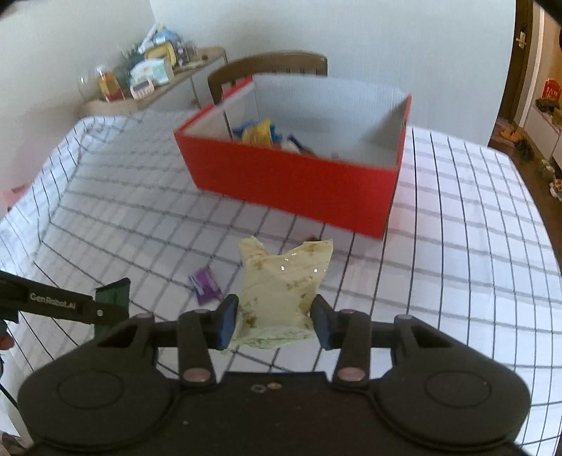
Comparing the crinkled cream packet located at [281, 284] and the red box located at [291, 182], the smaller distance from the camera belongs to the crinkled cream packet.
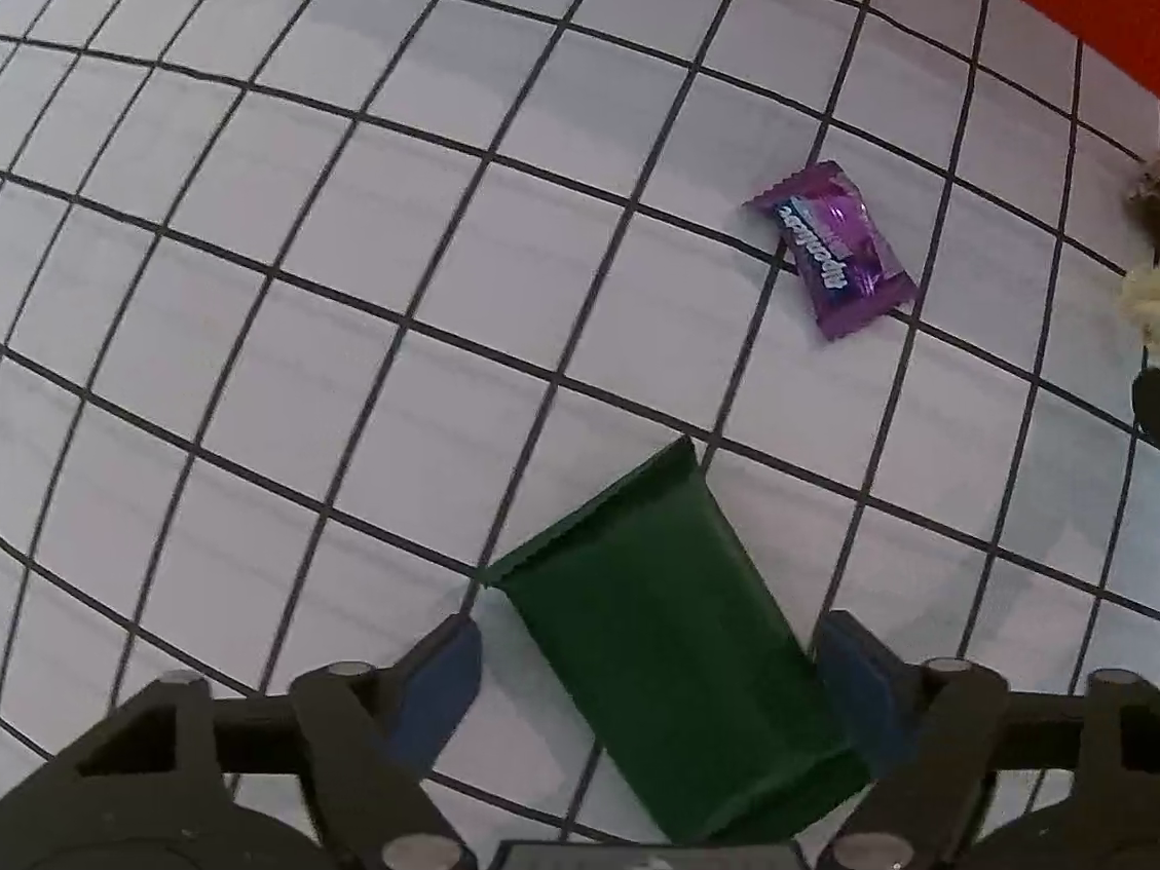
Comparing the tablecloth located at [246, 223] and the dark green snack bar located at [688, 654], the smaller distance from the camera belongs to the dark green snack bar.
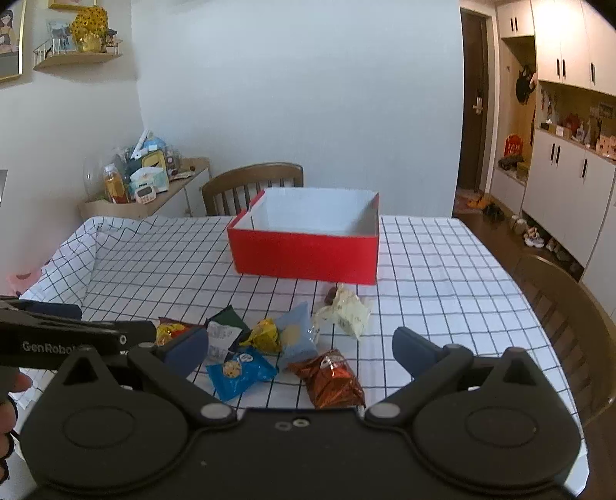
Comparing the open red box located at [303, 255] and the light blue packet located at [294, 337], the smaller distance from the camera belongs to the light blue packet.
